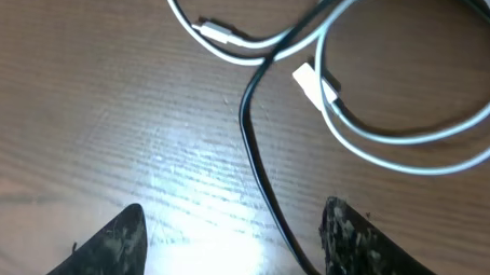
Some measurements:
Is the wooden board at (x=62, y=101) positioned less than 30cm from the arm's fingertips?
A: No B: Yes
B
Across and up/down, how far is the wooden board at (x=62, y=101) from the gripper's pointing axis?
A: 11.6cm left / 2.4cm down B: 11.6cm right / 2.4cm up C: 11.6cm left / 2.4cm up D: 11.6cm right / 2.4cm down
A
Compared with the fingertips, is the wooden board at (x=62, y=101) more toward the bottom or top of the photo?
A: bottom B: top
B
